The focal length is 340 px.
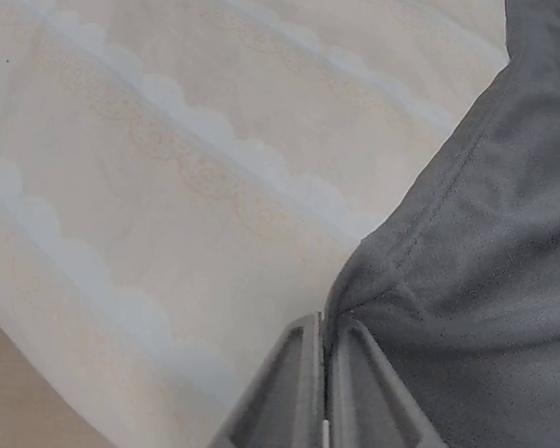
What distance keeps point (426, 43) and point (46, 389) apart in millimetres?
253

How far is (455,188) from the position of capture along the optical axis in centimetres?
13.5

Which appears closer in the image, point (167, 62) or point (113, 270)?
point (113, 270)

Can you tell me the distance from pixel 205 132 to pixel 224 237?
1.87 inches

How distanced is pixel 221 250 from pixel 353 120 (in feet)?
0.277

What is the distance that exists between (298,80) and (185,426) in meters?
0.154

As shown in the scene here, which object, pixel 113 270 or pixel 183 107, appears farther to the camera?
pixel 183 107

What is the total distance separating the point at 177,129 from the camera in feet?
0.473

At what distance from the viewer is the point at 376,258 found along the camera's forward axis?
11.9 cm

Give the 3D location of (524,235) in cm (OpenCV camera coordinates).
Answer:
(10.5, 0.9, 12.7)

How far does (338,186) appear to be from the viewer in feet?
0.467

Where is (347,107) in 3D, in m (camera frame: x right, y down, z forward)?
(0.032, -0.056, 0.155)

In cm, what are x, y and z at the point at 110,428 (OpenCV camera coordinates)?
(-6.0, 7.4, 10.9)

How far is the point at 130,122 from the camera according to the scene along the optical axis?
14.3cm

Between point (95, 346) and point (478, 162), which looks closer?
point (95, 346)

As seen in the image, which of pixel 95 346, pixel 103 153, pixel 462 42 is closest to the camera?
pixel 95 346

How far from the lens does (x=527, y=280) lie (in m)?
0.124

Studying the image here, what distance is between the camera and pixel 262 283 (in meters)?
0.128

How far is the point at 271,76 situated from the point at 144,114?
6.3 centimetres

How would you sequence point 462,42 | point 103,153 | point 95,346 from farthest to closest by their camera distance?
1. point 462,42
2. point 103,153
3. point 95,346

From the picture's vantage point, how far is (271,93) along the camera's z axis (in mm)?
154

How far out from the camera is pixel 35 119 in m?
0.138

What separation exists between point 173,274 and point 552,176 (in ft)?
0.599
